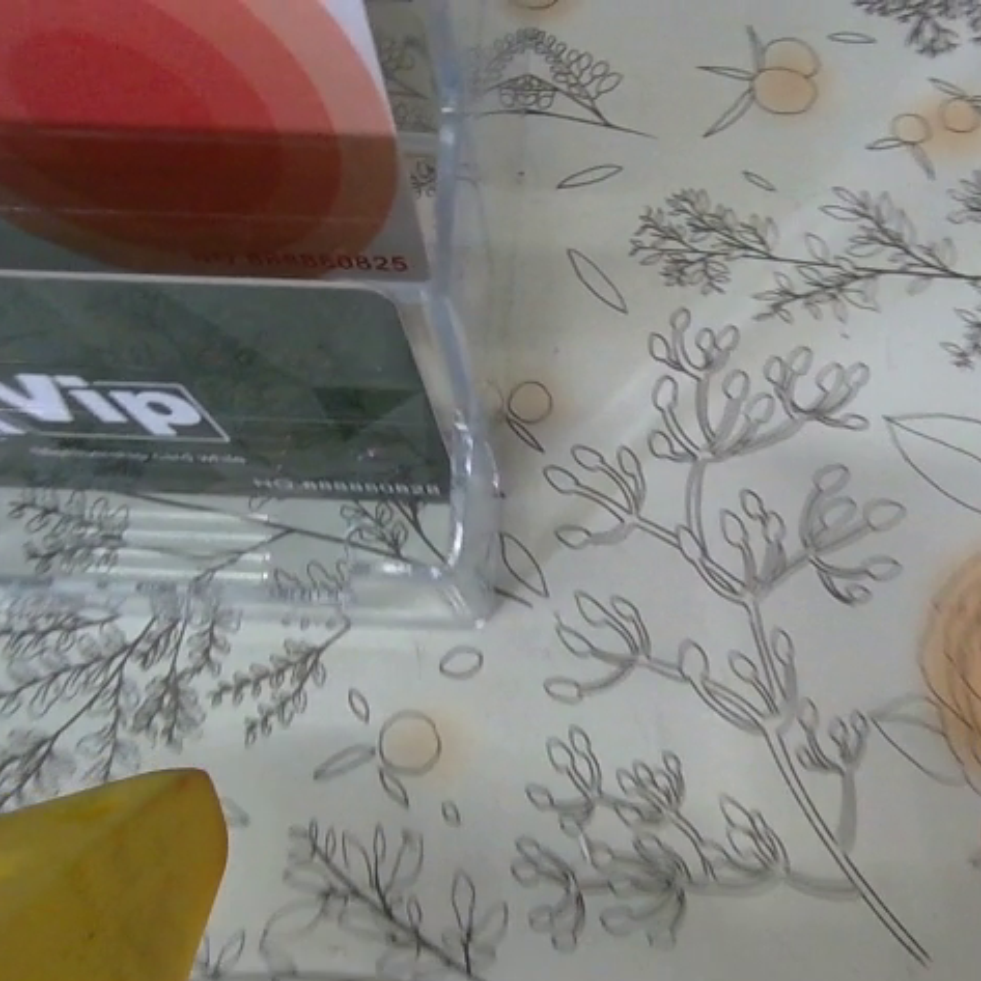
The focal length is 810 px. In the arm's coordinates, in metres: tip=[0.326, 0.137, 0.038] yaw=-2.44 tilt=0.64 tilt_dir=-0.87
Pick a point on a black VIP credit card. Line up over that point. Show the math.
Black VIP credit card: at (108, 384)
Where the gripper would land: (605, 775)
Gap right in the picture ≈ -0.057 m
Gap up in the picture ≈ 0.048 m
Picture right, in the arm's axes = (cos(yaw), sin(yaw)) = (cos(-2.44), sin(-2.44)) = (-0.764, -0.645)
Picture up, in the arm's axes = (-sin(yaw), cos(yaw)) = (0.645, -0.764)
Move = gap right × picture right + gap up × picture up = -0.057 × (-0.764, -0.645) + 0.048 × (0.645, -0.764) = (0.075, 0.000) m
Target = tip + move = (0.326, 0.137) + (0.075, 0.000) = (0.401, 0.137) m
Length of the move = √(0.075² + 0.000²) = 0.075 m
Lined up before moving (within 0.02 m)? 0.075 ≥ 0.02, so no
